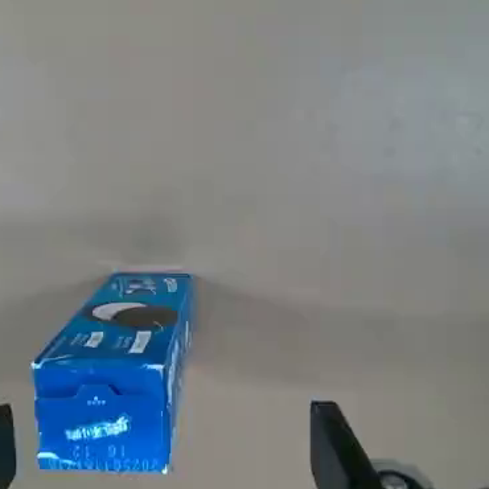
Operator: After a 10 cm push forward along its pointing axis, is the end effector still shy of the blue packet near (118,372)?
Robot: no
